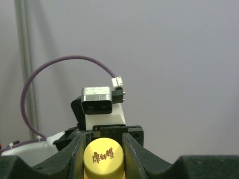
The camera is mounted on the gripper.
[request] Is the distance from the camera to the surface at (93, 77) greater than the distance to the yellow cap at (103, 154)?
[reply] Yes
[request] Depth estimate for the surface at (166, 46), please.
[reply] 24.1 inches
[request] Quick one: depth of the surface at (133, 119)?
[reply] 27.0 inches
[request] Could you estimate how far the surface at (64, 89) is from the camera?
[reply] 27.0 inches
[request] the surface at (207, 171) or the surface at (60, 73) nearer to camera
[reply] The surface at (207, 171)
